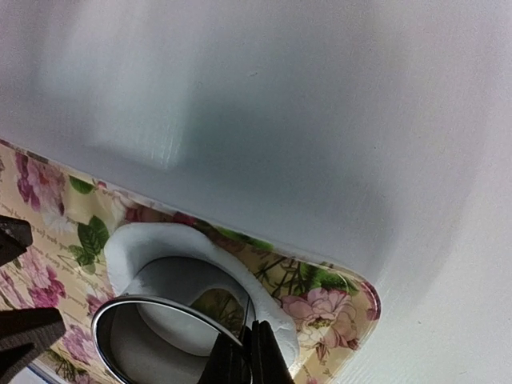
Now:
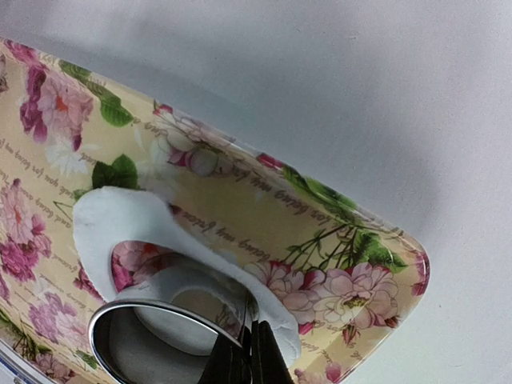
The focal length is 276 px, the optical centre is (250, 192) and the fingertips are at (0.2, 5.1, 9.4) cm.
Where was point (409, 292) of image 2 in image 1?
[364, 316]
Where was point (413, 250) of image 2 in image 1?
[354, 280]
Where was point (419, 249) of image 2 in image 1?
[359, 279]
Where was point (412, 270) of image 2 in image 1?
[363, 296]
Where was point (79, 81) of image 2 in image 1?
[45, 163]
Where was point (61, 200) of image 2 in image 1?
[62, 253]
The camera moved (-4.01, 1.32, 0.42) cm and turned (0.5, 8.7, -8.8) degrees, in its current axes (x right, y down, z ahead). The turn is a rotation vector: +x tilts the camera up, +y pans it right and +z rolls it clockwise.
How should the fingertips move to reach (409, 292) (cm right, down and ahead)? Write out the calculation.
Match in image 1: (364, 316)
Lens distortion: too large to triangulate
Estimated depth ≈ 8.9 cm
Right of the camera ≈ 6.1 cm
Down from the camera ≈ 3.8 cm
From the fingertips = (right, down, depth) - fingertips = (6.1, 3.8, 8.9) - (0.2, 5.1, 9.4) = (5.9, -1.3, -0.5) cm
Between the fingers? no
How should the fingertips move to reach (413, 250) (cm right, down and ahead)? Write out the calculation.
Match in image 1: (354, 280)
Lens distortion: too large to triangulate
Estimated depth ≈ 8.2 cm
Right of the camera ≈ 5.6 cm
Down from the camera ≈ 2.0 cm
From the fingertips = (right, down, depth) - fingertips = (5.6, 2.0, 8.2) - (0.2, 5.1, 9.4) = (5.4, -3.1, -1.2) cm
Between the fingers? no
